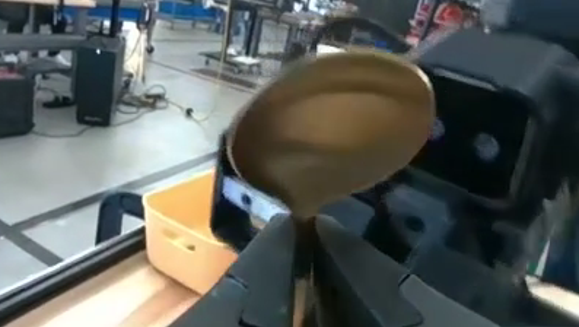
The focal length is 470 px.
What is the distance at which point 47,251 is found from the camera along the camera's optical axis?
6.186 ft

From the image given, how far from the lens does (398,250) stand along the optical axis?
0.16 meters

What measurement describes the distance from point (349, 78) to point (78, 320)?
446 millimetres

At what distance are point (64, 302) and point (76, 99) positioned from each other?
10.926 feet

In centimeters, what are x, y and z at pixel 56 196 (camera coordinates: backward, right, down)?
(-232.7, -118.5, 16.7)

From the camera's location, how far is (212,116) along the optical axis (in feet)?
13.71

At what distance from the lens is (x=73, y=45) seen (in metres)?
3.39

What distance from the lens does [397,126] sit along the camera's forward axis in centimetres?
9.7

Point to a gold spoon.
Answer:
(331, 133)

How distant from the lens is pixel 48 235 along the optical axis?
1.99 metres

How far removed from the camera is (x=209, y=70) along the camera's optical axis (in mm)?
5605

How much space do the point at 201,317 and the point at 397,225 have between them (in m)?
0.12

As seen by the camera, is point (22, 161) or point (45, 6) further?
point (45, 6)

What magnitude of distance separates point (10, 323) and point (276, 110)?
1.450 feet

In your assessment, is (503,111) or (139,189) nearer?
(503,111)

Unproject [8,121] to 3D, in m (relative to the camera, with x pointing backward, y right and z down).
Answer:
(-2.810, -1.745, -0.257)

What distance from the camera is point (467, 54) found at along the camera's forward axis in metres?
0.16

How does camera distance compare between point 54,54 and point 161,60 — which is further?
point 161,60
